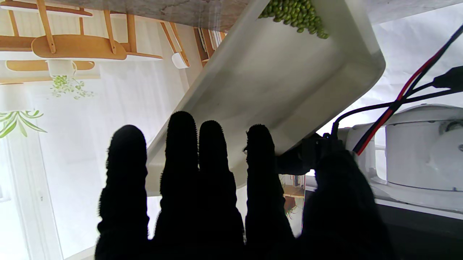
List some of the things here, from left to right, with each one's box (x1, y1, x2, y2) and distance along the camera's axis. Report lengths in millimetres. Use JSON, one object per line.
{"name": "white plant pot", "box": [0, 83, 33, 112], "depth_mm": 368}
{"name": "green potted plant", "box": [0, 110, 47, 139], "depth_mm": 360}
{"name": "white plant pot", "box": [46, 59, 77, 78], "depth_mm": 409}
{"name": "green potted plant", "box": [50, 75, 94, 100], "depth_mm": 411}
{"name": "white plant pot", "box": [172, 53, 188, 69], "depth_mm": 579}
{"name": "wooden shelf", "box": [193, 27, 209, 67], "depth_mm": 639}
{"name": "wooden shelf", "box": [201, 29, 215, 58], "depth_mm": 657}

